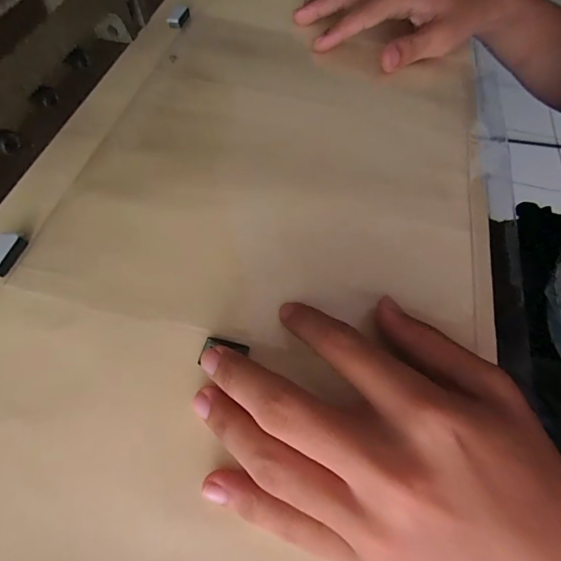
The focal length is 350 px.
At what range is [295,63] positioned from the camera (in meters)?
0.288

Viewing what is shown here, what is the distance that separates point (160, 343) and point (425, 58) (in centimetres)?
30.7

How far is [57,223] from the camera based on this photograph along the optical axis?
0.671ft

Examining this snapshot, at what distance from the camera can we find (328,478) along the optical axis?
0.130 meters

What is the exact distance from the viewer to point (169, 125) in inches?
9.68

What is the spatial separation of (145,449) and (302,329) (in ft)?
0.285

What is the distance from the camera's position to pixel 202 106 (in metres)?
0.255

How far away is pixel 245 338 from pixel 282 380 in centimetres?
4.4

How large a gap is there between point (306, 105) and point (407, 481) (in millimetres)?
240

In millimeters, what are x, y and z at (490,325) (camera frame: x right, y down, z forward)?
(114, 23, 195)

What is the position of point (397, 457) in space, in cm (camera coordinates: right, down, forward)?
(3.8, 5.6, 12.1)

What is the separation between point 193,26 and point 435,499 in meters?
0.368

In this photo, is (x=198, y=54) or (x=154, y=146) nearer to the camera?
(x=154, y=146)

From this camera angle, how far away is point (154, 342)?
180 mm

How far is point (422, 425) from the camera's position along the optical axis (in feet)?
0.405

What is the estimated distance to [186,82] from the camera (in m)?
0.265

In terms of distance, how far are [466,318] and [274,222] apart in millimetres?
121

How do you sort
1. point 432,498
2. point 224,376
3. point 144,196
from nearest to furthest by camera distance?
point 432,498, point 224,376, point 144,196

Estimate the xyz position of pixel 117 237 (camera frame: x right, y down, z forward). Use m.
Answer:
(-0.096, -0.026, 0.203)

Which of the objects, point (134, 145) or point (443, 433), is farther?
point (134, 145)

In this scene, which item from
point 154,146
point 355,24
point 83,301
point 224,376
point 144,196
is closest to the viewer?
point 224,376

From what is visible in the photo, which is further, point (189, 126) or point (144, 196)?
point (189, 126)

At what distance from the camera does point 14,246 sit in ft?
0.626
